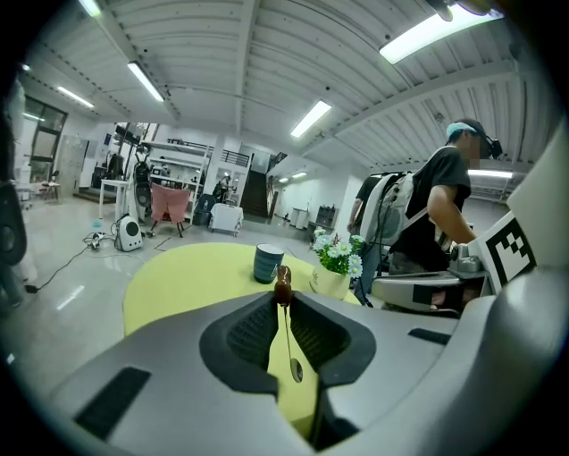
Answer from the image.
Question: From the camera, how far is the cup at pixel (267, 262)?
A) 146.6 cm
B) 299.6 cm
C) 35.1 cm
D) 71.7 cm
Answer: C) 35.1 cm

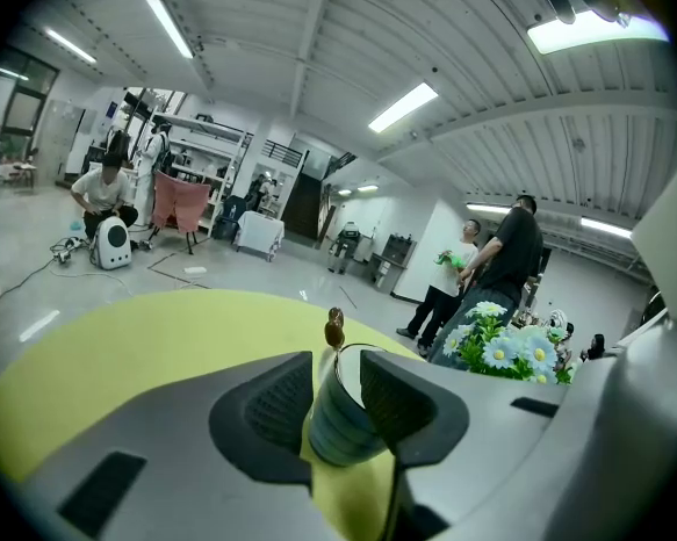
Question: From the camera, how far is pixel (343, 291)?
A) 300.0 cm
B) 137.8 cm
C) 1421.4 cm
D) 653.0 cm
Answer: A) 300.0 cm

